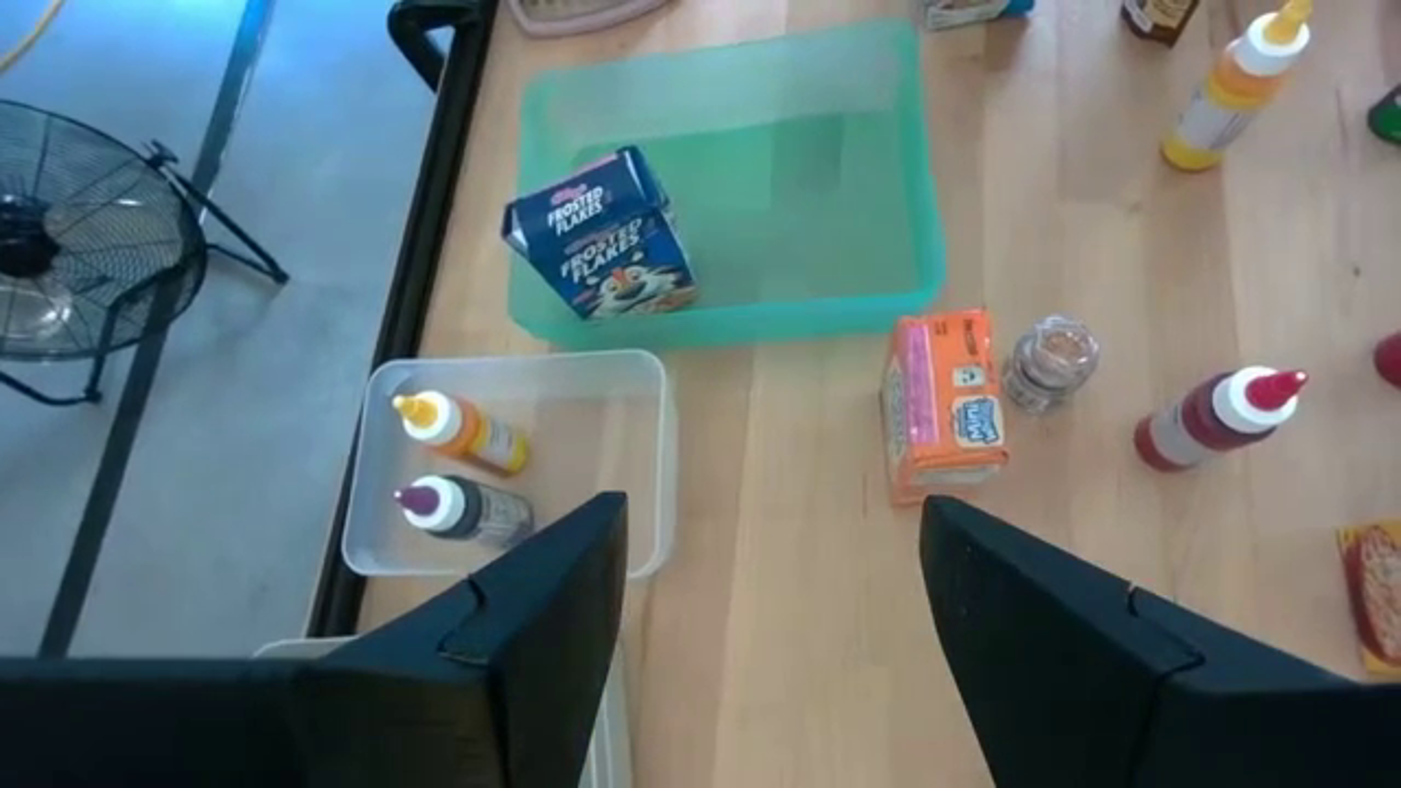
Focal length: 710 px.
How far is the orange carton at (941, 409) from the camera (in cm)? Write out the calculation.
Real size ≈ 7.4 cm
Opposite edges: (930, 313), (950, 480)
Size in the image = √((950 − 930)² + (480 − 313)²) = 168 px
Depth = focal length × real size ÷ size in the image = 710 × 7.4 ÷ 168 = 31.3 cm
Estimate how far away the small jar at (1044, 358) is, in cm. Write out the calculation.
Real size ≈ 4.2 cm
Opposite edges: (1023, 333), (1074, 393)
Size in the image = √((1074 − 1023)² + (393 − 333)²) = 79 px
Depth = focal length × real size ÷ size in the image = 710 × 4.2 ÷ 79 = 37.7 cm
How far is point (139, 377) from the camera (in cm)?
158.2
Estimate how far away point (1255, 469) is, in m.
0.387
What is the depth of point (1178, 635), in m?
0.064
